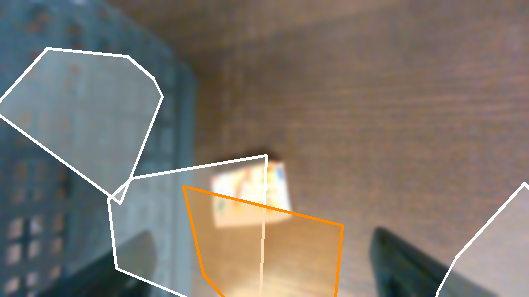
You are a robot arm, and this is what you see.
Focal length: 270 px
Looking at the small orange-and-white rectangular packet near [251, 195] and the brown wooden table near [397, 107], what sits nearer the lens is the brown wooden table.
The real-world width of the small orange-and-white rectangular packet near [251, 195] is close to 2 inches.
